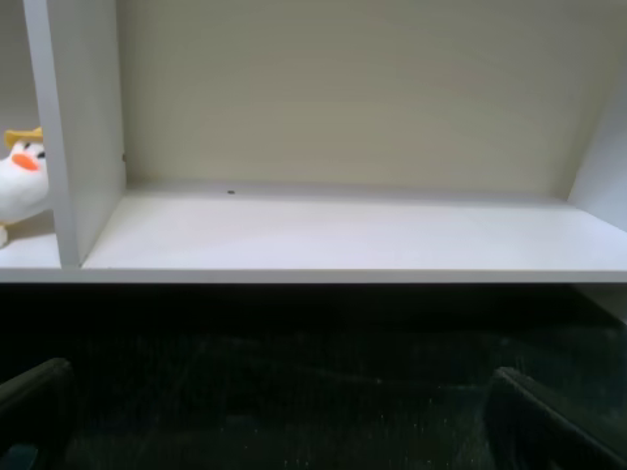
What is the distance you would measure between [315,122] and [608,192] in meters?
0.34

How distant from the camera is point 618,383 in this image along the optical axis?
392 mm

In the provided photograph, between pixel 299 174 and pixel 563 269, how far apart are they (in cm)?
27.1

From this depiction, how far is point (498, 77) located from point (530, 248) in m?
0.20

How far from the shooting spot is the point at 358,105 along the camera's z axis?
46.2 cm

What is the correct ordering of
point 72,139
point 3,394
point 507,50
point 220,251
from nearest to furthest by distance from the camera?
point 3,394, point 72,139, point 220,251, point 507,50

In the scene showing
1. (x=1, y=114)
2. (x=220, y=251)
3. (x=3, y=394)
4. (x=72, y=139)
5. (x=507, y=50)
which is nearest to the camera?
(x=3, y=394)

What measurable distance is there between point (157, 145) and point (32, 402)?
40.8 centimetres

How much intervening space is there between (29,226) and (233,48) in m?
0.25

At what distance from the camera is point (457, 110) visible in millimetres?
484

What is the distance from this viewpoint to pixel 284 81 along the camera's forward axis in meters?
0.44

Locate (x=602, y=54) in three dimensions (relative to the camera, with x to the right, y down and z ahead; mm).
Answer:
(309, -194, 483)

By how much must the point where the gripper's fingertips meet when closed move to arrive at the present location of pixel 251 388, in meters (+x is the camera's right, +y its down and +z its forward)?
(-0.041, 0.087, 0.228)

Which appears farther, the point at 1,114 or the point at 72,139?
the point at 1,114

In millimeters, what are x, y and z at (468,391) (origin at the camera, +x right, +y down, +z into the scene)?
(125, 127, 357)

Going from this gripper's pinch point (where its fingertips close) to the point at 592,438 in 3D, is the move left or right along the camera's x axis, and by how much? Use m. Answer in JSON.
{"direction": "right", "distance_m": 0.050}

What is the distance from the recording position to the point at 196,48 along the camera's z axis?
0.41 metres

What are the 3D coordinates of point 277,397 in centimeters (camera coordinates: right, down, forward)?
(-2.8, 12.4, 32.2)

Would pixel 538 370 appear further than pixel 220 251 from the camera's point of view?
Yes

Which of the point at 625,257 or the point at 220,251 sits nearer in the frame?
the point at 220,251

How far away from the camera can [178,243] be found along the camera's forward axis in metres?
0.34

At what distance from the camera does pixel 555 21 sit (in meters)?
0.46

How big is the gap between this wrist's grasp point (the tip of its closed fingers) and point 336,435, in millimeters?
228

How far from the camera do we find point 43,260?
288 millimetres

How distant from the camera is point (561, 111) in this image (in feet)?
1.66

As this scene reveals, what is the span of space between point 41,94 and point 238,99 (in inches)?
8.82

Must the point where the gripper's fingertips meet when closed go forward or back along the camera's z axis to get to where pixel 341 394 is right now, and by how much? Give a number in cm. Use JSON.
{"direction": "forward", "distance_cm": 23.5}
